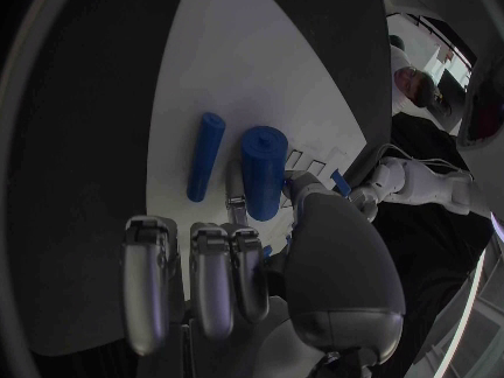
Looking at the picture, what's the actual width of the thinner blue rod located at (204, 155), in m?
roughly 0.014 m
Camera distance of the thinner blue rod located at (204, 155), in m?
Maybe 0.087 m.
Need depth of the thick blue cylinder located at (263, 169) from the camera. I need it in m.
0.103 m or so.
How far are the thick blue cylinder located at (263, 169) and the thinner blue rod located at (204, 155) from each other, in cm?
Looks like 3.8 cm.
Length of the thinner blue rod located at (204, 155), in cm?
Approximately 5.1 cm.
